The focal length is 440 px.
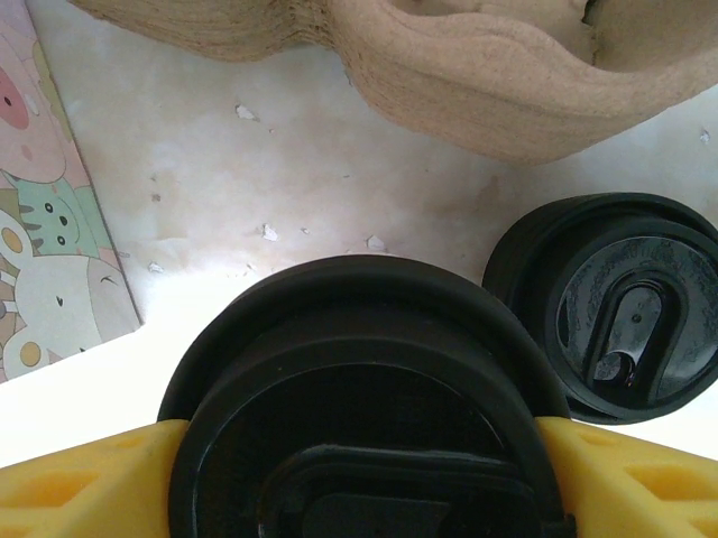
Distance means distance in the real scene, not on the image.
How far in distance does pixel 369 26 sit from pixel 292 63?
10.5 cm

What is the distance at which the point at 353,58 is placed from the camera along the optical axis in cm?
12.5

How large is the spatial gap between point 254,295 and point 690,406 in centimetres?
21.4

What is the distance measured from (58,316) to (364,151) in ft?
0.442

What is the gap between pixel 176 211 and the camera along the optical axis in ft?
0.652

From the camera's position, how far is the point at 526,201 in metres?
0.194

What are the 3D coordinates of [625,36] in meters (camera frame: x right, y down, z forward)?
(0.073, -0.065, 0.120)

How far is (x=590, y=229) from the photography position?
0.153 m

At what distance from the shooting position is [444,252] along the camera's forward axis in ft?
0.646

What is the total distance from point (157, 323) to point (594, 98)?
7.49 inches

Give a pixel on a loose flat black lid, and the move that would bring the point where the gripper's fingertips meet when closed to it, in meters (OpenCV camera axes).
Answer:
(629, 309), offset (0.095, -0.023, 0.061)

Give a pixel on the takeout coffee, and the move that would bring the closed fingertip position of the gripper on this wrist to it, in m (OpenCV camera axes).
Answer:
(359, 380), offset (-0.001, -0.017, -0.019)

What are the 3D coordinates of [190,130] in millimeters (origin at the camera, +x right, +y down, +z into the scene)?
(-75, -64, 196)

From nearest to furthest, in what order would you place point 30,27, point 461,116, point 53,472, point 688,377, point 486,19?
point 53,472 < point 486,19 < point 461,116 < point 688,377 < point 30,27

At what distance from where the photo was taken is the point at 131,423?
207 mm

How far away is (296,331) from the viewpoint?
0.244ft

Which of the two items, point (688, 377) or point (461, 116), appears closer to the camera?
point (461, 116)

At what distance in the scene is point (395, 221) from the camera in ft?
0.644

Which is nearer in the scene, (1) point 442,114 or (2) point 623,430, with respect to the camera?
(1) point 442,114
